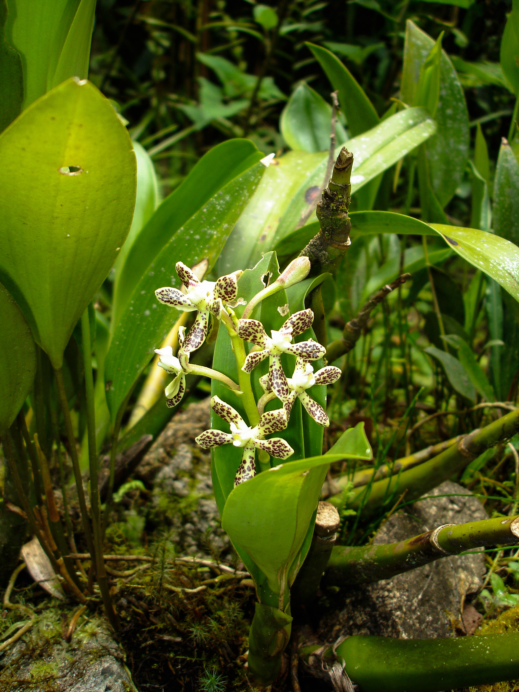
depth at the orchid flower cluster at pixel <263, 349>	10.1 in
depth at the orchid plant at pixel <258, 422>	10.5 in
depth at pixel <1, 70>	10.8 in
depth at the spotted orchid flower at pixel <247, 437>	9.9 in
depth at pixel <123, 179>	9.5 in
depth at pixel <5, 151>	8.7 in
